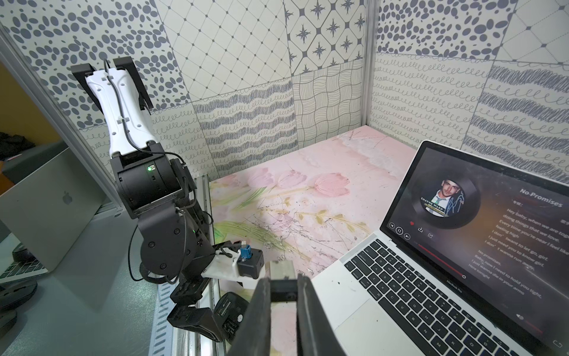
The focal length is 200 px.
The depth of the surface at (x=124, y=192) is 275 mm.
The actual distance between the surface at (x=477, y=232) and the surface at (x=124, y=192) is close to 548 mm.
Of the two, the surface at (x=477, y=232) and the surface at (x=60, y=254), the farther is the surface at (x=60, y=254).
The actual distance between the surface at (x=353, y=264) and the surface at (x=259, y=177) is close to 416 mm.
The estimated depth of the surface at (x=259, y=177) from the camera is 717 mm.
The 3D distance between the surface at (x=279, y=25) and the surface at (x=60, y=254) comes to 881 mm.
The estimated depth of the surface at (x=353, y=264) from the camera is 407 mm.
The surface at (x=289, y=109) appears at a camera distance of 773 mm.
